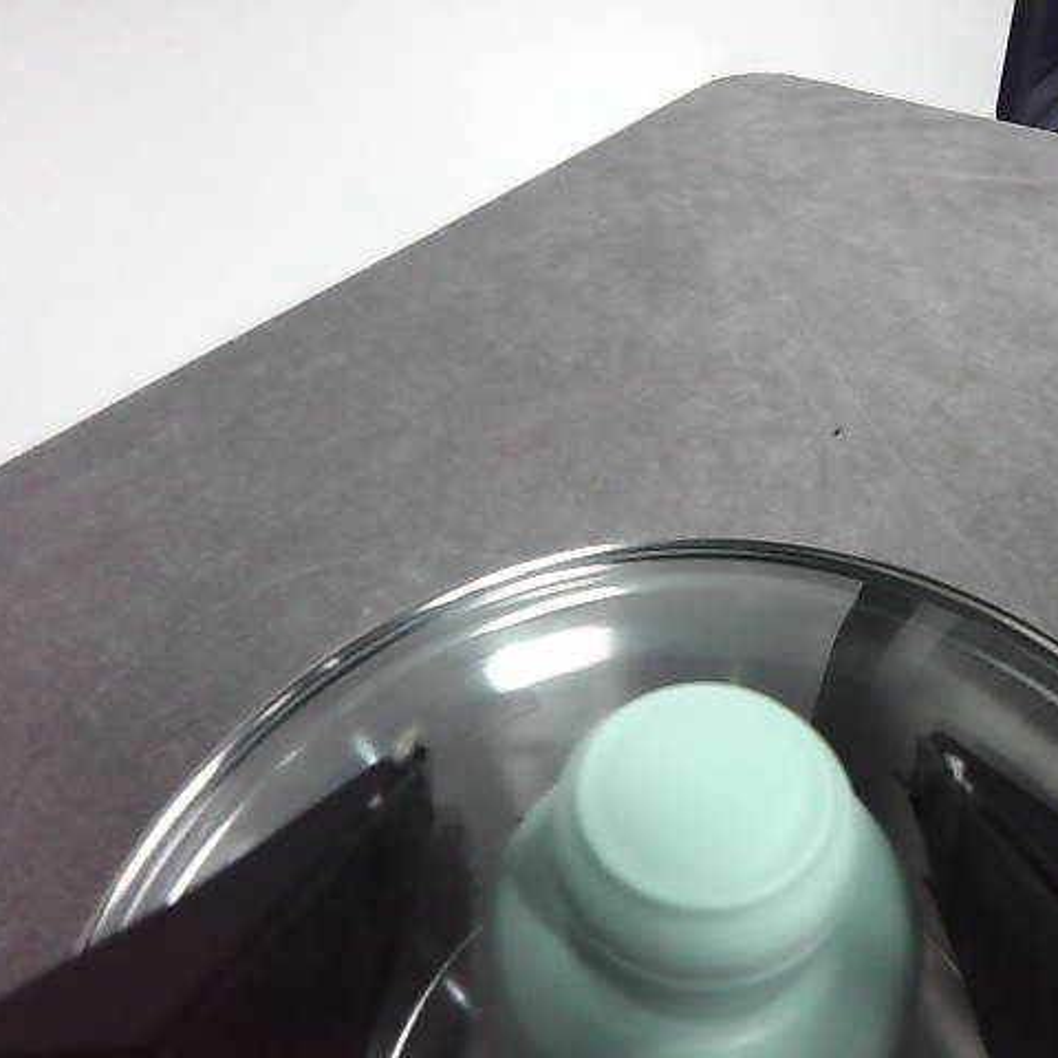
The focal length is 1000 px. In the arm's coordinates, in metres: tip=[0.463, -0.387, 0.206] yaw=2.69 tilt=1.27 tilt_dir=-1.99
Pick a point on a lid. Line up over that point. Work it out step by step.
Lid: at (499, 671)
Where the gripper would land: (683, 770)
Gap right in the image: about -0.034 m
Gap up in the image: about 0.043 m
Image right, in the arm's axes = (cos(yaw), sin(yaw)) = (cos(2.69), sin(2.69)) = (-0.900, 0.436)
Image up, in the arm's axes = (-sin(yaw), cos(yaw)) = (-0.436, -0.900)
Move = gap right * image right + gap up * image up = -0.034 * (-0.900, 0.436) + 0.043 * (-0.436, -0.900) = (0.012, -0.054) m
Goal = tip + move = (0.463, -0.387) + (0.012, -0.054) = (0.475, -0.441) m
Length of the move = sqrt(0.012^2 + (-0.054)^2) = 0.055 m
Lined up to begin with (within 0.02 m)? 0.055 >= 0.02, so no
